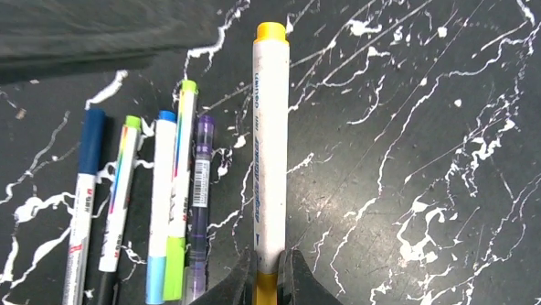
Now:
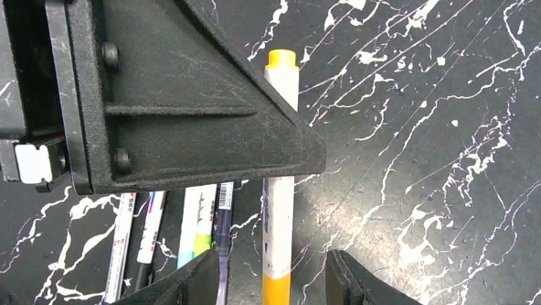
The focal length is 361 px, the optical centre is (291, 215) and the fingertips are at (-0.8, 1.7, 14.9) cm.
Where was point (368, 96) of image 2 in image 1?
[361, 73]
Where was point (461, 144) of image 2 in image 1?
[464, 126]
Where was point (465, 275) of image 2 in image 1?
[470, 272]
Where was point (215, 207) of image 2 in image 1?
[188, 204]
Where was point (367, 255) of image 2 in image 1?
[364, 254]
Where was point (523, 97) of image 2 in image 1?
[532, 73]
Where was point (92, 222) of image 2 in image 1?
[43, 225]
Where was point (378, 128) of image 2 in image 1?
[373, 110]
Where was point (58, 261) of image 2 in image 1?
[3, 272]
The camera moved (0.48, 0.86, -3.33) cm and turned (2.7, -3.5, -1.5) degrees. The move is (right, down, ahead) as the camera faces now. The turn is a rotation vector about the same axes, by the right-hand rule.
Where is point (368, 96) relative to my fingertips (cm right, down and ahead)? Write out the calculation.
In image 1: (361, 73)
Lens distortion: small
With the camera's turn undone = (361, 73) rotated by (-2.7, 3.5, 1.5) degrees = (386, 93)
Disparity in x = 386 - 368 = 18 px
Pixels from centre = 386 - 291 = 95 px
Depth = (focal length * move right - pixels from centre * move ahead) / disparity = (361 * 0.48 - 95 * (-3.33)) / 18 = (173.28 - (-316.35)) / 18 = 489.63 / 18 = 27.2 cm
Right of the camera = (x - centre x) * depth / focal length = (368 - 291) * 27.2 / 361 = 5.8 cm
Down from the camera = (y - centre y) * depth / focal length = (96 - 215) * 27.2 / 361 = -9.0 cm
Offset = (right, down, depth) - fingertips = (5.8, -9.0, 27.2) - (-0.8, 1.7, 14.9) = (6.6, -10.7, 12.3) cm
If I closed now, would that point be between the fingertips? no
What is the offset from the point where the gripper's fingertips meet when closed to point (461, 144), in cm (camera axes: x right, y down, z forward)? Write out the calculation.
In image 1: (464, 126)
Lens distortion: small
With the camera's turn undone = (464, 126) rotated by (-2.7, 3.5, 1.5) degrees = (492, 146)
Disparity in x = 492 - 461 = 31 px
Pixels from centre = 492 - 291 = 201 px
Depth = (focal length * move right - pixels from centre * move ahead) / disparity = (361 * 0.48 - 201 * (-3.33)) / 31 = (173.28 - (-669.33)) / 31 = 842.61 / 31 = 27.2 cm
Right of the camera = (x - centre x) * depth / focal length = (461 - 291) * 27.2 / 361 = 12.8 cm
Down from the camera = (y - centre y) * depth / focal length = (144 - 215) * 27.2 / 361 = -5.3 cm
Offset = (right, down, depth) - fingertips = (12.8, -5.3, 27.2) - (-0.8, 1.7, 14.9) = (13.6, -7.0, 12.3) cm
If I closed now, would that point be between the fingertips? no
